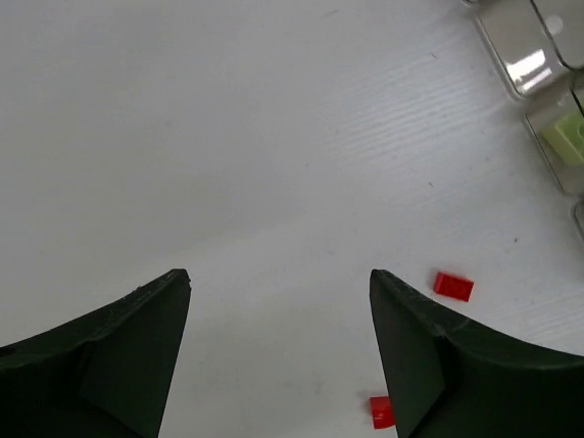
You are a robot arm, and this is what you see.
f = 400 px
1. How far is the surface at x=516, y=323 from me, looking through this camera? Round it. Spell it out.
twenty-nine centimetres
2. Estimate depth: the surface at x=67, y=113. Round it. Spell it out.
thirty-three centimetres
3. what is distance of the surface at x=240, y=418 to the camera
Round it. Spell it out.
thirty-two centimetres
